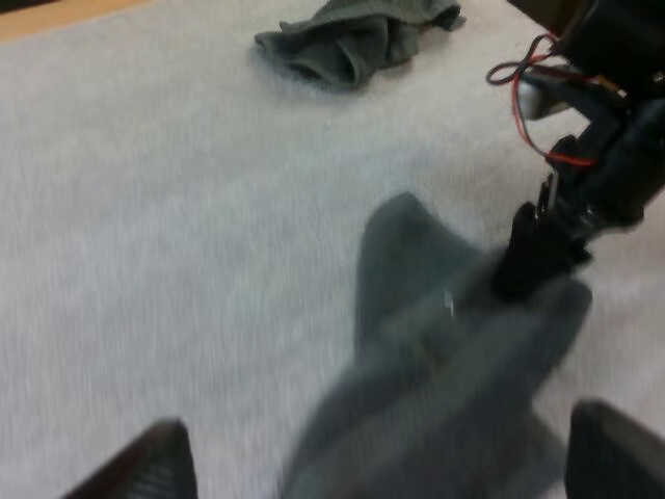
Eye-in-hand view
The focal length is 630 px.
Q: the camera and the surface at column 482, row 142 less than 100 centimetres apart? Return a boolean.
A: True
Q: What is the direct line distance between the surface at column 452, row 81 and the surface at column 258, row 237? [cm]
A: 28 centimetres
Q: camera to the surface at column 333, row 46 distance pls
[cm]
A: 57 centimetres
